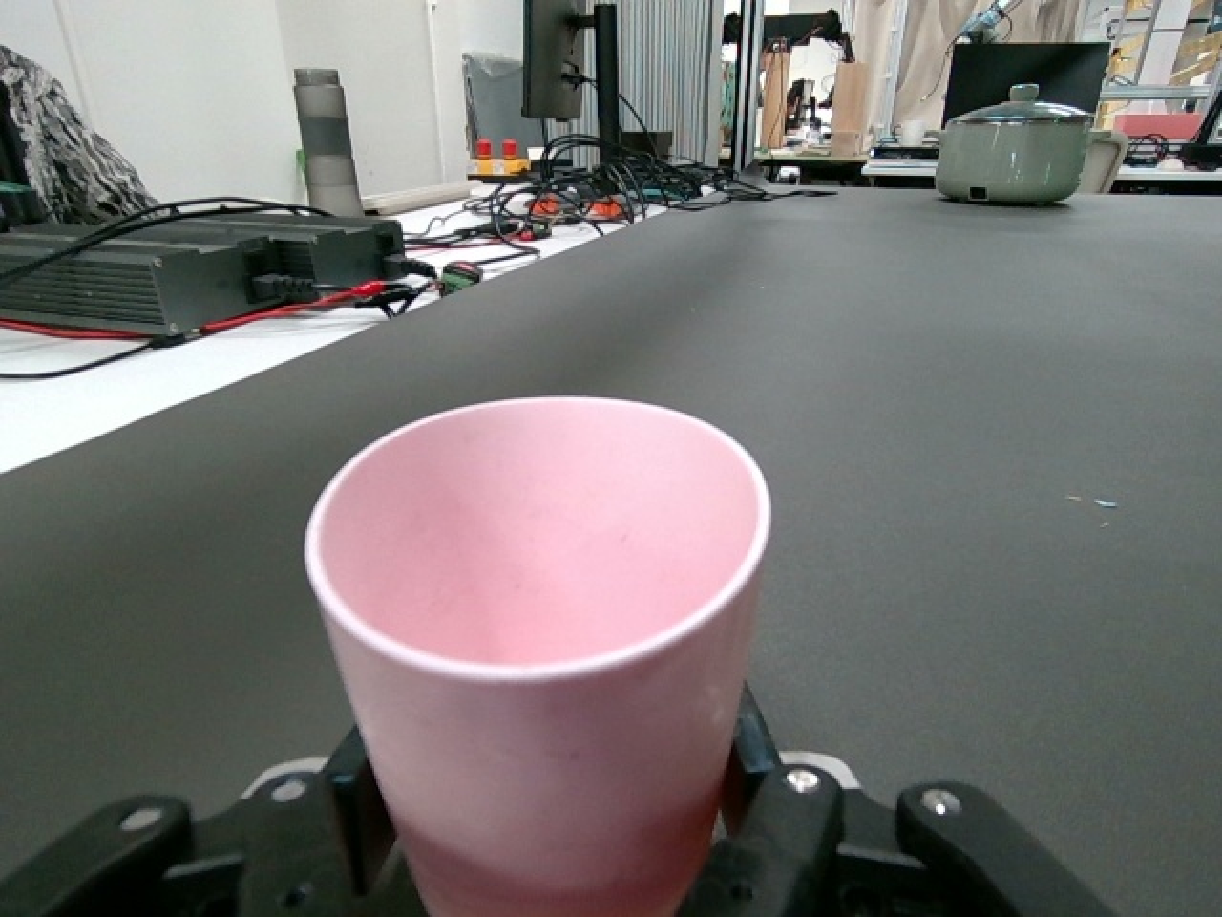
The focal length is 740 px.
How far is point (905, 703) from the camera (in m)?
0.186
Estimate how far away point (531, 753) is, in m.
0.091
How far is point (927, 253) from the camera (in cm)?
82.9
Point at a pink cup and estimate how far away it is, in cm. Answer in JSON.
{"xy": [531, 564], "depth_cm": 15.1}
